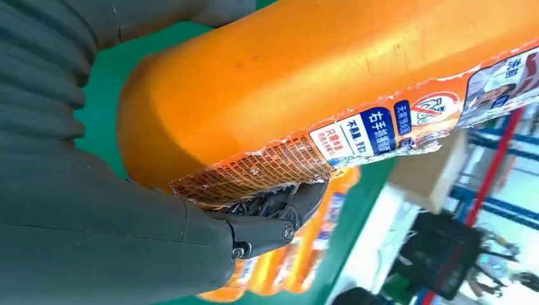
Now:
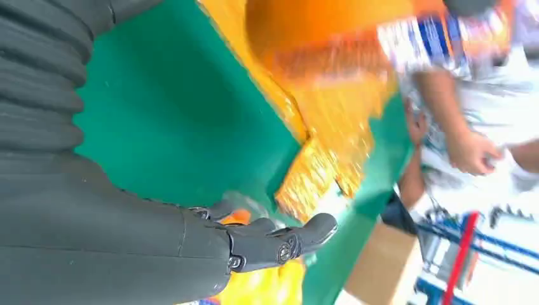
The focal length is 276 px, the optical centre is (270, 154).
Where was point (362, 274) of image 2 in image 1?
[405, 167]
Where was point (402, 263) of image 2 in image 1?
[446, 152]
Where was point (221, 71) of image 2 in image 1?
out of view
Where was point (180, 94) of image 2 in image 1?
out of view
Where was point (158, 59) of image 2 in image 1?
out of view
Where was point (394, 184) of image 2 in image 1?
hidden
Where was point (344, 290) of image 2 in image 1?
[387, 183]
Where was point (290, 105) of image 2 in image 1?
out of view
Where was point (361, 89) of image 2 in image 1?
out of view
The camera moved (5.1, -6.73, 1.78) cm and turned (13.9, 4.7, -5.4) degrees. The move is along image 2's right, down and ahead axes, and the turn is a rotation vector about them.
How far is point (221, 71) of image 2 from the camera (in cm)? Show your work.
In image 1: out of view, so can't triangulate
Estimated depth ≈ 30.6 cm
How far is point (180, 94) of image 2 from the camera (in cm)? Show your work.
In image 1: out of view, so can't triangulate
Estimated depth ≈ 27.7 cm
